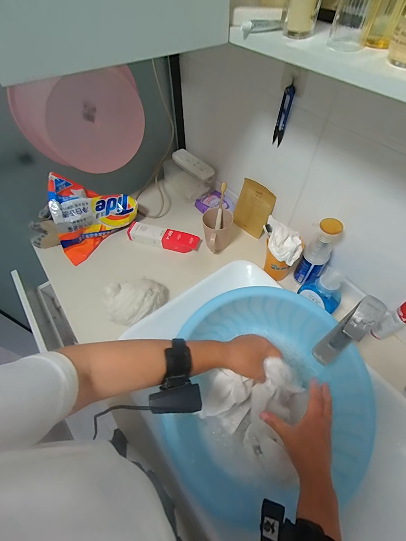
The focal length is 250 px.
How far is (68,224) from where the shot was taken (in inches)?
26.93

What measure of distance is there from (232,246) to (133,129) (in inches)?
17.65

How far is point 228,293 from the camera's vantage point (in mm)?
489

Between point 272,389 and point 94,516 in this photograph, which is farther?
point 272,389

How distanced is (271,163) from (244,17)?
30.7 cm

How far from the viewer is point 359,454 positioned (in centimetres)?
41.9

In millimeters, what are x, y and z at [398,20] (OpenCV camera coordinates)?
(193, -247, 248)

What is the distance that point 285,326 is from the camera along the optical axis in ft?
1.86

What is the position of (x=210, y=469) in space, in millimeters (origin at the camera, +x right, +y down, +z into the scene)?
(13, 360, 453)

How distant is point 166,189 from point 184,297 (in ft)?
1.53

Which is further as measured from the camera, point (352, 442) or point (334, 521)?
point (352, 442)

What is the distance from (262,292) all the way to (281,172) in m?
0.32

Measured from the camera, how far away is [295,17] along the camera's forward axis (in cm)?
31.5

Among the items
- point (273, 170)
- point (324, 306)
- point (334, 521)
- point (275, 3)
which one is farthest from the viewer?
point (273, 170)

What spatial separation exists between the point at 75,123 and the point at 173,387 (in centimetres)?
59.4

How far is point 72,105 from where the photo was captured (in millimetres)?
519

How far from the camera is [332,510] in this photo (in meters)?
0.33

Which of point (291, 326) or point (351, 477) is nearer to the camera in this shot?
point (351, 477)

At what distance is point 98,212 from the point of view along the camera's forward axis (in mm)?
728

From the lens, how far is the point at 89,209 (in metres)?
0.70

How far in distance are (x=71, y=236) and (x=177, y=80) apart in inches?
21.55

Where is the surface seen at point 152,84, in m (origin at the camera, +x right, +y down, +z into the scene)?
(-0.139, -0.512, 0.690)

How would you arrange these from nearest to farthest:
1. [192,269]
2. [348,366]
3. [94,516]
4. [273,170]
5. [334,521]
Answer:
[94,516] < [334,521] < [348,366] < [273,170] < [192,269]
